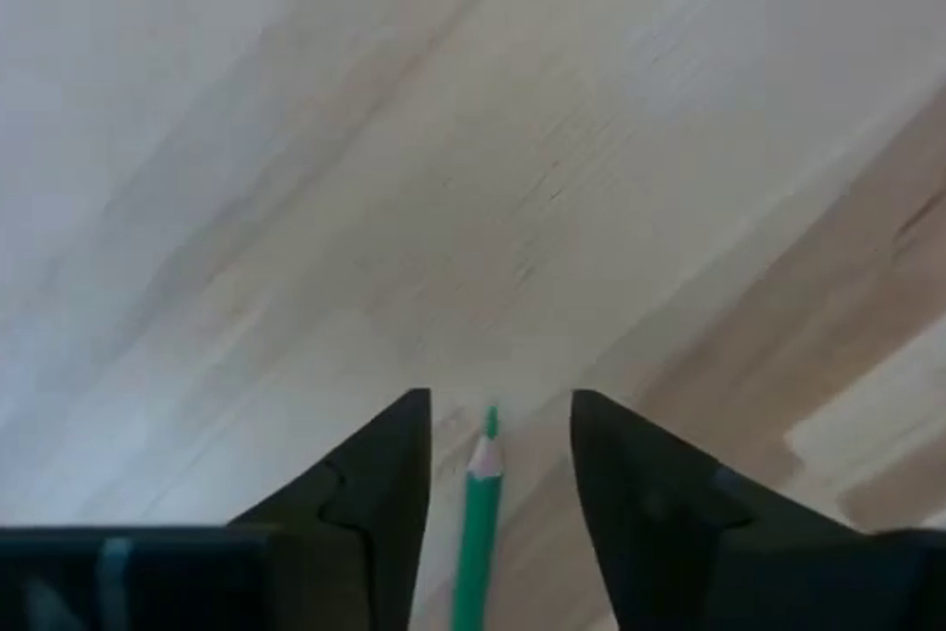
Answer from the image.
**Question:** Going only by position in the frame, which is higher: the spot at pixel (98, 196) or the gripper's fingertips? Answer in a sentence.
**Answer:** The spot at pixel (98, 196) is higher in the frame.

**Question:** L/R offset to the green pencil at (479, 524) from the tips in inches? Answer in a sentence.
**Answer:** Lining my fingers up with the green pencil at (479, 524) takes a sideways move of 0.2 inches to the left.

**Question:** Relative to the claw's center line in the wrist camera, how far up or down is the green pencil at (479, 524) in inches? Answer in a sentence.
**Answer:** From the hand camera's perspective, the green pencil at (479, 524) is offset from the gripper centerline by 1.3 inches down.

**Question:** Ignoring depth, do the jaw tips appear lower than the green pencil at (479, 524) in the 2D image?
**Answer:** No.

